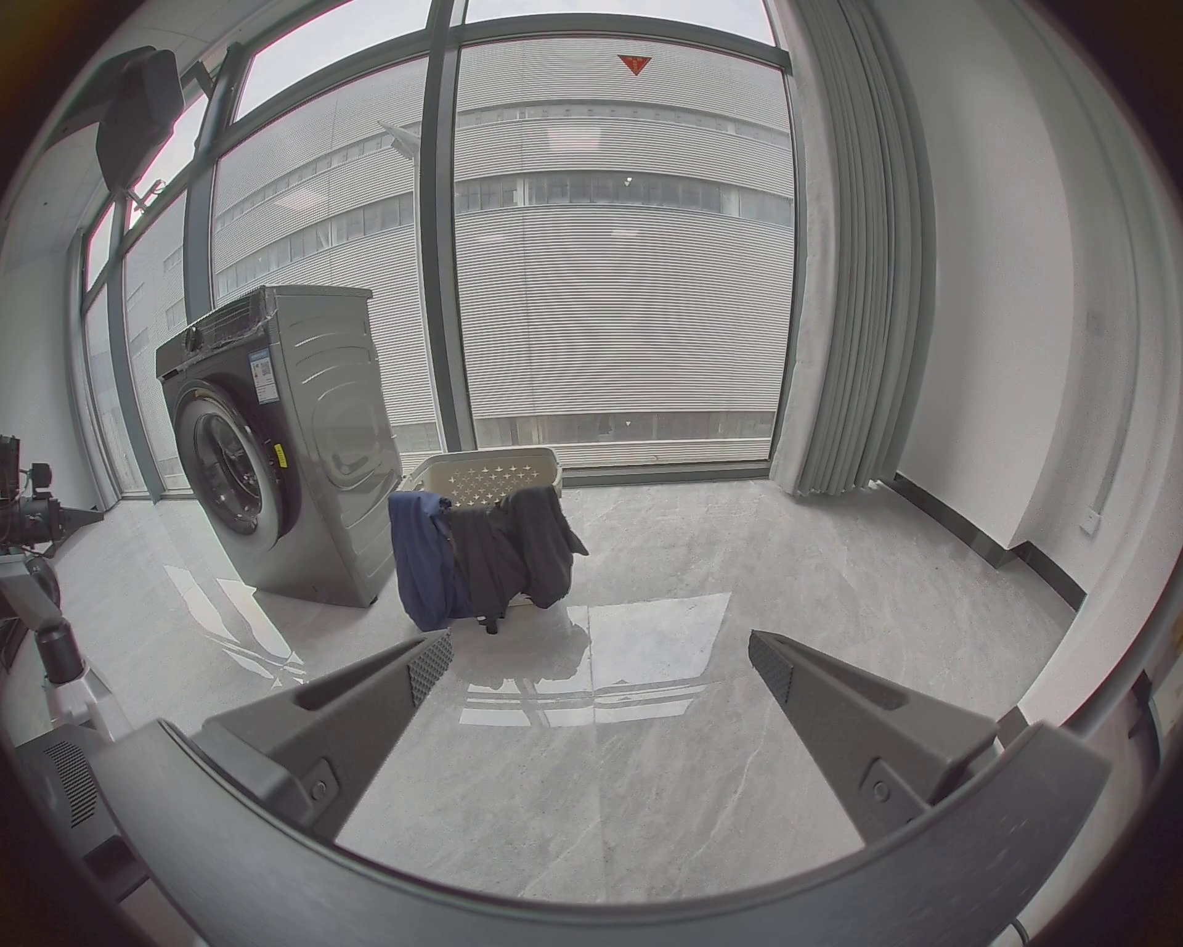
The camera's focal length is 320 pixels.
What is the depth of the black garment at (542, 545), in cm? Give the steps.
Actual size ≈ 12.6 cm
Edge pixels: (520, 553), (575, 535)
Apparent size = sqrt((575 - 520)^2 + (553 - 535)^2) = 58 px
Depth = focal length * actual size / apparent size = 320 * 12.6 / 58 = 69.5 cm
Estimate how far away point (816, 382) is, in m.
1.04
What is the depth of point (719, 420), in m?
1.41
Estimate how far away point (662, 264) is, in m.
1.11
